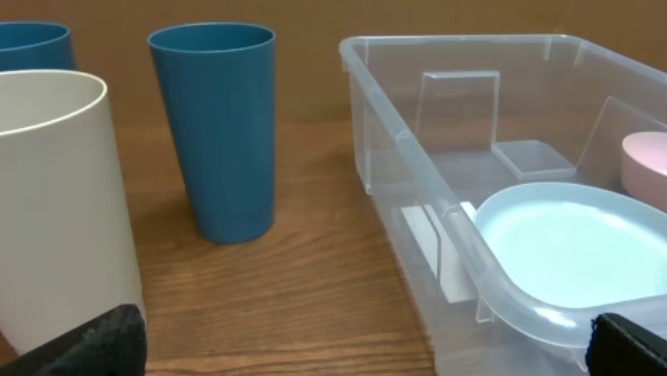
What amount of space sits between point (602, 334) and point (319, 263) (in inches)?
11.39

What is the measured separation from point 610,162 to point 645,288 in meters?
0.161

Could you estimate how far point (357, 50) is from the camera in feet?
1.466

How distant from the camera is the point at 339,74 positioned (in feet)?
1.924

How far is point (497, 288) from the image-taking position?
0.163 m

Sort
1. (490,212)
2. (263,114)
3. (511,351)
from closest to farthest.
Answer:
(511,351)
(263,114)
(490,212)

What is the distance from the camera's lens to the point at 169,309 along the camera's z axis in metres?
0.329

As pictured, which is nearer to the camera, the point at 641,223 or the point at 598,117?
the point at 641,223

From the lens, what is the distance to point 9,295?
0.778ft

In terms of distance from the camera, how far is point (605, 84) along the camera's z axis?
0.419 metres

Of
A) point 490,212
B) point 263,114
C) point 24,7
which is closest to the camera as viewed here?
point 263,114

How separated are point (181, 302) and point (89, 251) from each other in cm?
10.7

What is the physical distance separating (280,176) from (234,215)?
12.0cm

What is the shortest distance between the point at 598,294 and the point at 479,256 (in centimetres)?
19.1

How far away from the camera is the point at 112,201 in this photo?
0.809 ft

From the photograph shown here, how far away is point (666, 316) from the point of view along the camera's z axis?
0.488 ft

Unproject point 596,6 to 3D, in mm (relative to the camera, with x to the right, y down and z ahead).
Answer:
(352, -243, 565)

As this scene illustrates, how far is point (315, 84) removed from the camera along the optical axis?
0.591m

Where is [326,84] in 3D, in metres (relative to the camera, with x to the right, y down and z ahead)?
(-0.008, -0.136, 0.592)

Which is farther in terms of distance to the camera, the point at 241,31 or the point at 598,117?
the point at 598,117

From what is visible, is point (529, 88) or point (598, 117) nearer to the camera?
point (598, 117)

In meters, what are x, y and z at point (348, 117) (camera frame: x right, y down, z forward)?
(0.022, -0.097, 0.618)

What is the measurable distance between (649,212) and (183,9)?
522 mm
